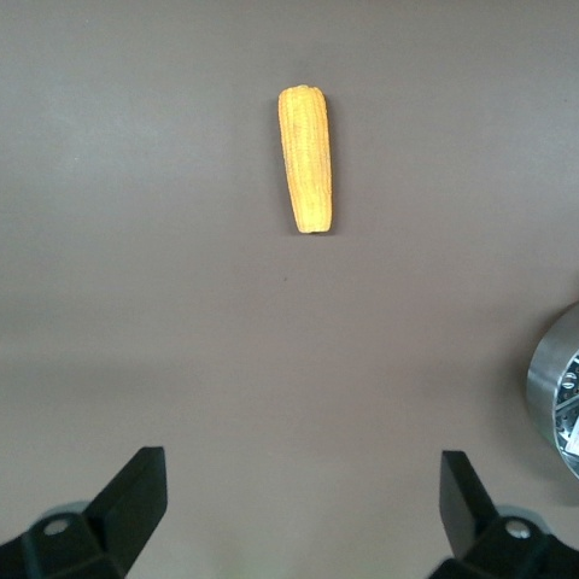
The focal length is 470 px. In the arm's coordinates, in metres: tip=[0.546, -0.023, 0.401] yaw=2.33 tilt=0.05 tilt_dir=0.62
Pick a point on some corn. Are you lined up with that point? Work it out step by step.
Corn: at (302, 103)
Going straight down, the gripper lands at: (328, 285)
Error right in the image ≈ -0.024 m
Error up in the image ≈ 0.199 m
Image right, in the arm's axes = (cos(yaw), sin(yaw)) = (cos(2.33), sin(2.33)) = (-0.688, 0.725)
Image up, in the arm's axes = (-sin(yaw), cos(yaw)) = (-0.725, -0.688)
Move = error right × image right + error up × image up = -0.024 × (-0.688, 0.725) + 0.199 × (-0.725, -0.688) = (-0.128, -0.154) m
New position = tip + move = (0.546, -0.023) + (-0.128, -0.154) = (0.418, -0.177) m
Distance to move = √((-0.128)² + (-0.154)²) = 0.200 m
Lined up (within 0.02 m)? 0.200 ≥ 0.02, so no
